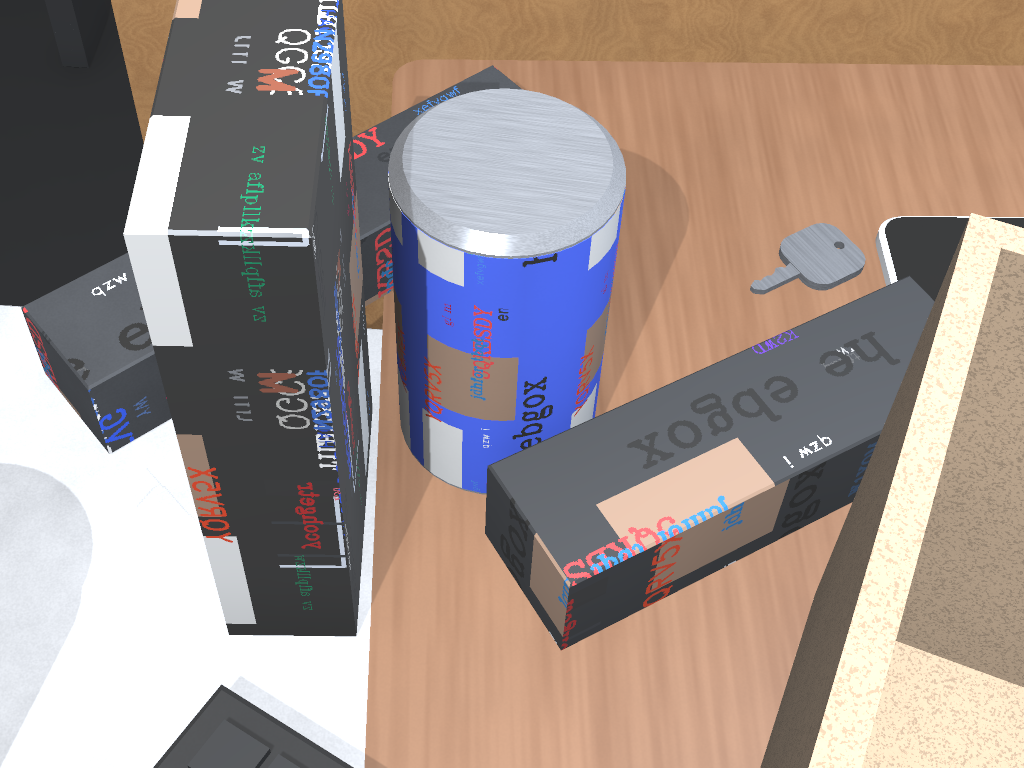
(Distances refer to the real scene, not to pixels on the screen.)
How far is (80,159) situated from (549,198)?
1.456 meters

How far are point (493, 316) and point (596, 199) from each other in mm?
43

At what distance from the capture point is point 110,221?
5.421 ft

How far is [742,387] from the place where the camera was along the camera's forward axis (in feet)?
1.461

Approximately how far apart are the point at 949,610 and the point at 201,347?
0.755 ft

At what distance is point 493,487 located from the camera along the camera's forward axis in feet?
1.403

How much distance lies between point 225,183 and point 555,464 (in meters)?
0.159

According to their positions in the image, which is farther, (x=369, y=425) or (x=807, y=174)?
(x=807, y=174)

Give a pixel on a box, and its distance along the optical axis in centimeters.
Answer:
[261,303], 30.9 centimeters

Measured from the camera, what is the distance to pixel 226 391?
33.4cm

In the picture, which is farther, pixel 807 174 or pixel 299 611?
pixel 807 174

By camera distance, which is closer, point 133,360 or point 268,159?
point 268,159

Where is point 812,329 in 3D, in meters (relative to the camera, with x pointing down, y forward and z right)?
(-0.018, 0.461, 0.098)

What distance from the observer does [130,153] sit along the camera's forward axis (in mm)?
1724

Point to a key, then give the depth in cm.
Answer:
[814,260], 53.0 cm

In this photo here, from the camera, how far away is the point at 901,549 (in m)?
0.258

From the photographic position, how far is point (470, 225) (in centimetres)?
37.1

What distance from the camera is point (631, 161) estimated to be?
1.855 ft

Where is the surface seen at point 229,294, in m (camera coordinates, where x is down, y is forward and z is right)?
(-0.019, 0.307, -0.061)
